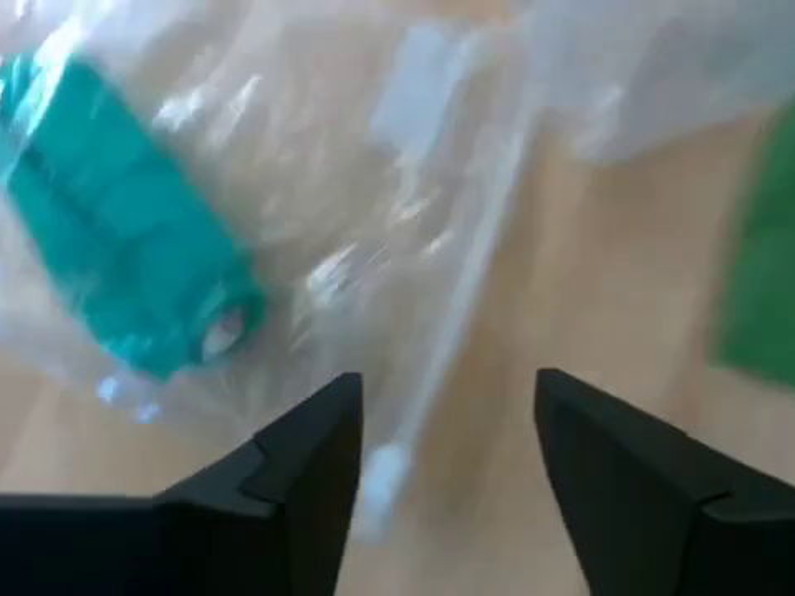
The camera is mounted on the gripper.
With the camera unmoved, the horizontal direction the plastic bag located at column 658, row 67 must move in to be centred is left.
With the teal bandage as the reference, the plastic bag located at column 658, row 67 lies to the right in the picture.
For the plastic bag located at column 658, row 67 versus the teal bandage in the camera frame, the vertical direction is up.
